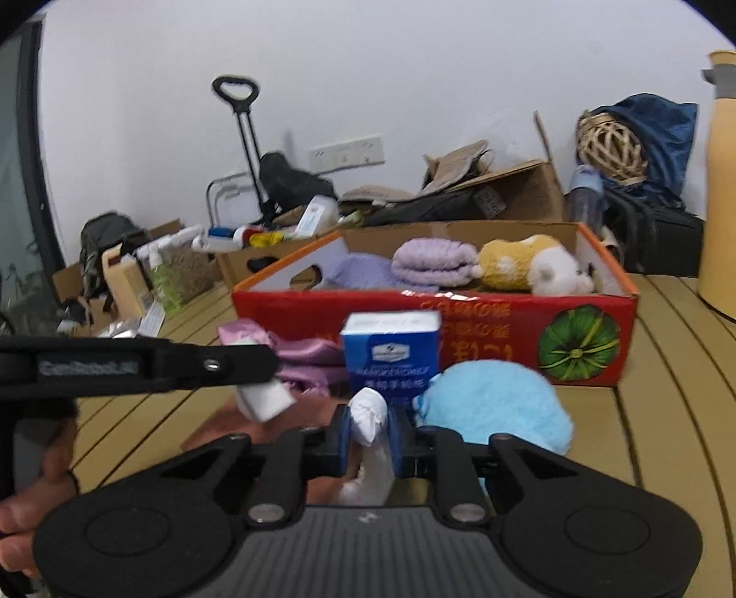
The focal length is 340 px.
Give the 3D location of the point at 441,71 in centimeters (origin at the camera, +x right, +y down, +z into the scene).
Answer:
(20.1, -72.6, 73.2)

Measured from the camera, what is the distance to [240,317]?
11.58 inches

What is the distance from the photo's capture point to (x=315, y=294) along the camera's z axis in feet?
0.822

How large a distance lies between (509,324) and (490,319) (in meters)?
0.013

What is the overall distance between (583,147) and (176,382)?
35.82 inches

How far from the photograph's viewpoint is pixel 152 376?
3.67 inches

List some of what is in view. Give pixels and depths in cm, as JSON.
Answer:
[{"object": "blue handkerchief pack", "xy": [390, 354], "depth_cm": 18.4}, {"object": "light-blue plush", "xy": [497, 404], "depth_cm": 15.8}, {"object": "bunched white cloth", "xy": [368, 413], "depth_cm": 13.0}]

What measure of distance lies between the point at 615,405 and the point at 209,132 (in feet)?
4.680

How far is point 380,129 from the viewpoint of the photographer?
2.896 feet

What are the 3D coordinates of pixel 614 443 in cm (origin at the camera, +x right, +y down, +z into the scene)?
(14.4, 6.5, 15.5)

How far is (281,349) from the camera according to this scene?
0.762 feet

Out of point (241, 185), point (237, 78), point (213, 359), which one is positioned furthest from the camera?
point (241, 185)

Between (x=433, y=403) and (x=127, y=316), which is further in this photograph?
(x=127, y=316)

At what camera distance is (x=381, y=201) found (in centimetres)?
59.1

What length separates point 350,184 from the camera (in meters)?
1.005

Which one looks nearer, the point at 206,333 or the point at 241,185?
the point at 206,333

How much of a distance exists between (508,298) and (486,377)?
55 millimetres

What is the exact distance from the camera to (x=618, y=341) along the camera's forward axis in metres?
0.176
